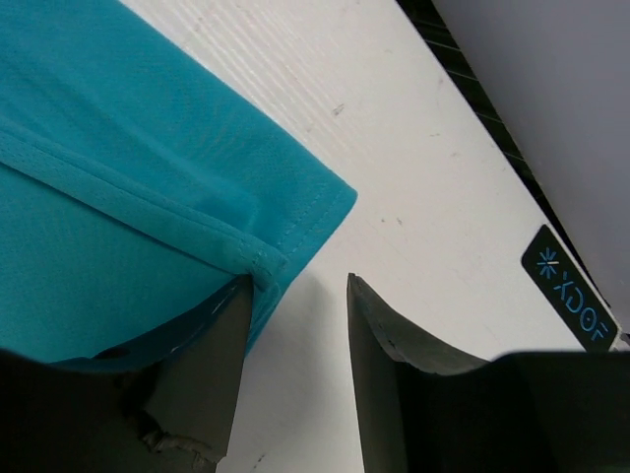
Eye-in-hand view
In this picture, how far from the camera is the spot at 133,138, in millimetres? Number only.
138

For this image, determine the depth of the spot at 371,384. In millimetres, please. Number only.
94

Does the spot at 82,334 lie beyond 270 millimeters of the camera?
no

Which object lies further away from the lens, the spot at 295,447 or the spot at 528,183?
spot at 528,183

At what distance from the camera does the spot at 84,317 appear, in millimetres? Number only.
136

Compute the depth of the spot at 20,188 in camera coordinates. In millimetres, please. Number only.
127

